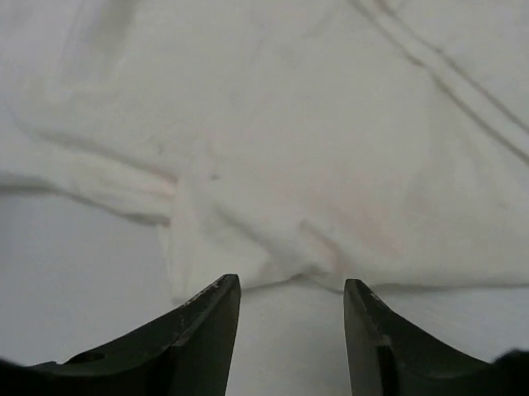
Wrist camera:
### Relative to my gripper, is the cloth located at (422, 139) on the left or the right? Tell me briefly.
Right, I think.

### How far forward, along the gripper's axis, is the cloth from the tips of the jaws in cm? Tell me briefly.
I'd say 10.7 cm.

